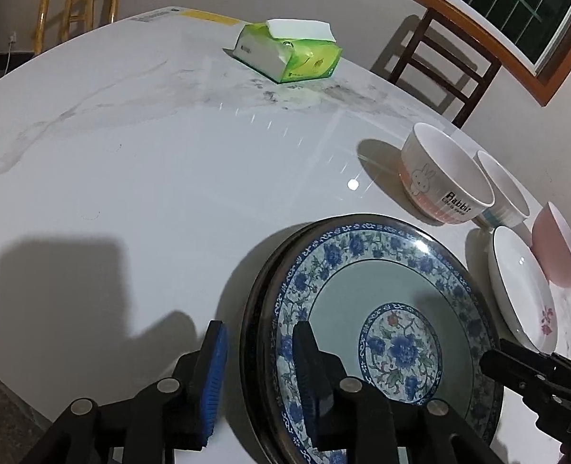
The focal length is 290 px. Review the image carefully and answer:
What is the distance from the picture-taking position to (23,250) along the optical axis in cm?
13.0

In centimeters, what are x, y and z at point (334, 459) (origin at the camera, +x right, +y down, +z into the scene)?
(2.6, 10.7, 10.8)

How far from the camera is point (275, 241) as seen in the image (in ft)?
0.66

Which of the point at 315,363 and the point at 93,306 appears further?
the point at 93,306

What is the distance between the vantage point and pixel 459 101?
1.01 meters

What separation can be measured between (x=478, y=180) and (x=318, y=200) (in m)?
0.21

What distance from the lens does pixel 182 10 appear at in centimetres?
50.3

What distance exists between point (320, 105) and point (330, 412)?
35.4cm

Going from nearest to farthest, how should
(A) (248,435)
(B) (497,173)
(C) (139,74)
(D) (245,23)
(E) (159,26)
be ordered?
1. (A) (248,435)
2. (C) (139,74)
3. (B) (497,173)
4. (E) (159,26)
5. (D) (245,23)

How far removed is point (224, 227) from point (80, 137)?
0.15 m

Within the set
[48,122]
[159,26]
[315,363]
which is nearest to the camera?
[315,363]

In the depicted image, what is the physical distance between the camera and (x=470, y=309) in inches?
7.69

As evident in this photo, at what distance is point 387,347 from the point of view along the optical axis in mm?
167

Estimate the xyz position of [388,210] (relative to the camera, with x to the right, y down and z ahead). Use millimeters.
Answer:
(99, -21, 267)

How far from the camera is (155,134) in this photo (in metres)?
0.22

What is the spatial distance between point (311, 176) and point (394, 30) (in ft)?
3.42

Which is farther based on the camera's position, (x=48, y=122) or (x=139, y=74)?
(x=139, y=74)

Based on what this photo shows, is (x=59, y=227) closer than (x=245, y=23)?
Yes

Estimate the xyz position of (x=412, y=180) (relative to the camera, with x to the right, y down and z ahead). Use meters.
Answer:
(0.123, -0.051, 0.261)

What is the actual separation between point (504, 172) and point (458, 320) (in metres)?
0.30

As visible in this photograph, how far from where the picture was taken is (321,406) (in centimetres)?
7.1

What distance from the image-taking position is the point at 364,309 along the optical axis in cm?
17.6

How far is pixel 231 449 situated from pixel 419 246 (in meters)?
0.19
